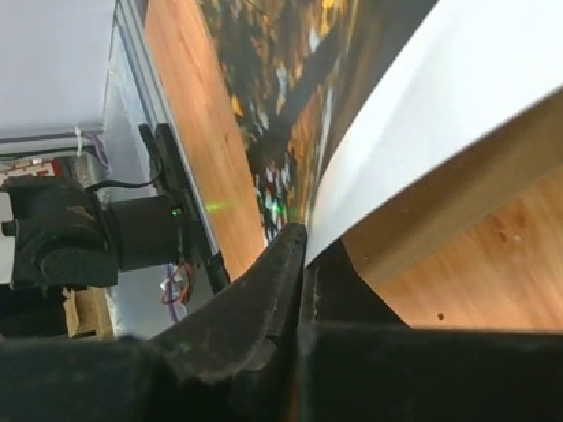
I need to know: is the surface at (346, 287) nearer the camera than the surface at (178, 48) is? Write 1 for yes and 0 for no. 1
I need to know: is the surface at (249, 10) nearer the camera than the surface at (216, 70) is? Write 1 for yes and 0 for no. 1
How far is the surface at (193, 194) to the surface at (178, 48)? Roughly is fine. 5 inches
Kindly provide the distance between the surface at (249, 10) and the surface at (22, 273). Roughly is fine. 11 inches
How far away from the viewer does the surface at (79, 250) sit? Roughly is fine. 19 inches
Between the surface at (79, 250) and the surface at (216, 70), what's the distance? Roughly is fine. 7 inches
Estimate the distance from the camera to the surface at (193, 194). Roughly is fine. 21 inches
